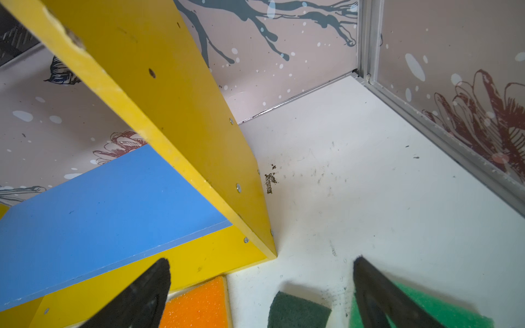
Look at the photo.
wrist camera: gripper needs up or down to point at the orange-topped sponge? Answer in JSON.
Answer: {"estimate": "down"}
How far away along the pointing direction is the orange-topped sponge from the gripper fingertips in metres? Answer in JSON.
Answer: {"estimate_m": 0.084}
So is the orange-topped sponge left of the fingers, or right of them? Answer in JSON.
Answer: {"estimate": "left"}
